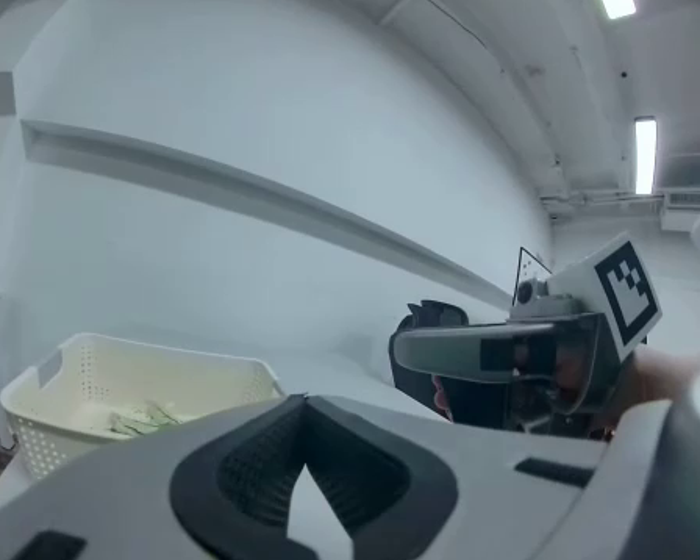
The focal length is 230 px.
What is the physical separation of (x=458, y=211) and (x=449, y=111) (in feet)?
2.875

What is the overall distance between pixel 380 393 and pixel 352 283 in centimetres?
71.7

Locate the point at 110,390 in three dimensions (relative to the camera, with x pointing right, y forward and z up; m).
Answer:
(-0.427, 0.270, -0.206)

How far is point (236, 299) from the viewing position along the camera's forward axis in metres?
1.036

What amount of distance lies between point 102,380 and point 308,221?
1109mm

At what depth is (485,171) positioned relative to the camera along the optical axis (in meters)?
2.041

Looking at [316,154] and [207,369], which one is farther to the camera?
[316,154]

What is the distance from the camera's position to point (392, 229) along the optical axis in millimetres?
1378

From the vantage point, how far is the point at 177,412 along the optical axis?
34.8 cm

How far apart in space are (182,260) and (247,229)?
0.343 meters

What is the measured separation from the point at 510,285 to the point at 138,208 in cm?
318.1

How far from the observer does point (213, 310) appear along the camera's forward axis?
974 mm

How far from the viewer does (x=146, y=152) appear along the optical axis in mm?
722

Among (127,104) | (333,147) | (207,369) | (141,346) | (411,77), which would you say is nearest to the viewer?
(141,346)

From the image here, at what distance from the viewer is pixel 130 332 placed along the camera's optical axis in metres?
0.756

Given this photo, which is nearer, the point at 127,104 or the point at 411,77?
the point at 127,104

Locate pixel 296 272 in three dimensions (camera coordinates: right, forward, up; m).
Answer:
(-0.279, 1.203, 0.038)

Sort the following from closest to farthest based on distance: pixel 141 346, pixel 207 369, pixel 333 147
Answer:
pixel 141 346, pixel 207 369, pixel 333 147

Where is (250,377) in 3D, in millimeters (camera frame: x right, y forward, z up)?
(-194, 422, -198)

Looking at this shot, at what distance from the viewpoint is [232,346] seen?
0.844 m

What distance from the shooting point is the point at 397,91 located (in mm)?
1385

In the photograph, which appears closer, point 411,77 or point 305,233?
point 305,233

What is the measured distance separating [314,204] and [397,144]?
70.2 centimetres
